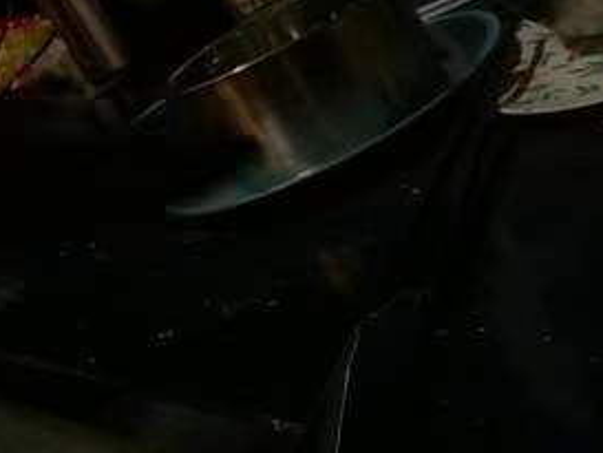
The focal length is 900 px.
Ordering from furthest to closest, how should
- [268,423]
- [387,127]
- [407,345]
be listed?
[387,127] > [268,423] > [407,345]

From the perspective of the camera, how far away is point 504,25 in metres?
0.467

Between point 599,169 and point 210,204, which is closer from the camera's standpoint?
point 599,169

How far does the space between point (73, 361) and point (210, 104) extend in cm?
13.5

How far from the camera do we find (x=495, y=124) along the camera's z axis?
15.43 inches

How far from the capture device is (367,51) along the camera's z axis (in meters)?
0.442

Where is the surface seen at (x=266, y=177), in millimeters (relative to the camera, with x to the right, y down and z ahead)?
(-17, -25, 455)

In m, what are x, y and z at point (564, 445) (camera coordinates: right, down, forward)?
(0.061, 0.051, 0.203)

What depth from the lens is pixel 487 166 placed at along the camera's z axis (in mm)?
361

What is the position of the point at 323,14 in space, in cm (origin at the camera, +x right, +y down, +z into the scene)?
(1.3, -12.0, 50.3)

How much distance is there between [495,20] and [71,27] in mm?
529

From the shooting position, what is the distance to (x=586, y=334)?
0.235 m

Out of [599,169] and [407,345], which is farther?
[599,169]

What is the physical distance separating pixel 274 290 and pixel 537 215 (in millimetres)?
116

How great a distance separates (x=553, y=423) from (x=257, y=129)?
26.8 cm

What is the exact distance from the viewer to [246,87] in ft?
1.435

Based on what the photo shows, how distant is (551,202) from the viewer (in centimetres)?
31.0

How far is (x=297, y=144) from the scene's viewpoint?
44.8 centimetres

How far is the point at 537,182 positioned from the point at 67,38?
0.670 metres

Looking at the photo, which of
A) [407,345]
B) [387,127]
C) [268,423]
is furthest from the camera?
[387,127]

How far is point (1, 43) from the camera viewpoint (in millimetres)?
1124
